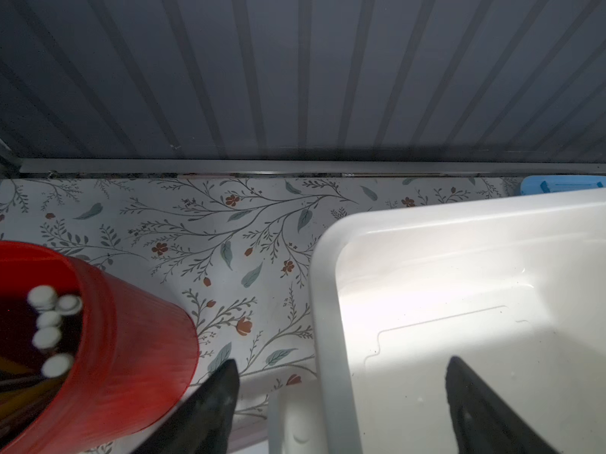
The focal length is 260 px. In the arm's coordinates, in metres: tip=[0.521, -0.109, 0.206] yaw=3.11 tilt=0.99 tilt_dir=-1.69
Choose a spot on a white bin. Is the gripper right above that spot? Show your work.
White bin: pixel (516, 305)
Spot straight below the gripper: (335, 375)
Offset right in the picture ~ 0.235 m
Offset up in the picture ~ 0.069 m
Picture right, in the arm's axes = (cos(yaw), sin(yaw)) = (cos(3.11), sin(3.11)) = (-1.000, 0.032)
Picture up, in the arm's axes = (-sin(yaw), cos(yaw)) = (-0.032, -1.000)
Move = offset right * picture right + offset up * picture up = 0.235 * (-1.000, 0.032) + 0.069 * (-0.032, -1.000) = (-0.237, -0.061) m
New position = tip + move = (0.521, -0.109) + (-0.237, -0.061) = (0.284, -0.170) m
Distance to move = sqrt((-0.237)**2 + (-0.061)**2) = 0.245 m
Lined up (within 0.02 m)? 0.245 >= 0.02, so no
